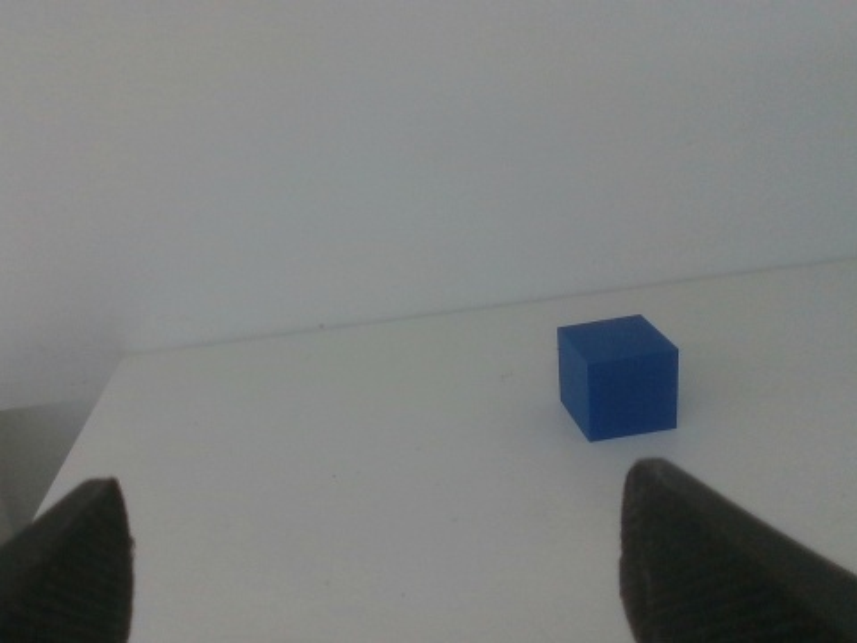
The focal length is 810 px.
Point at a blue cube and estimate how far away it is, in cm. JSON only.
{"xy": [616, 354], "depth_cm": 42.5}
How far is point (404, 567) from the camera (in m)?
0.370
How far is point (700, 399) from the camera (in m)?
0.469
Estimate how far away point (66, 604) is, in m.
0.097
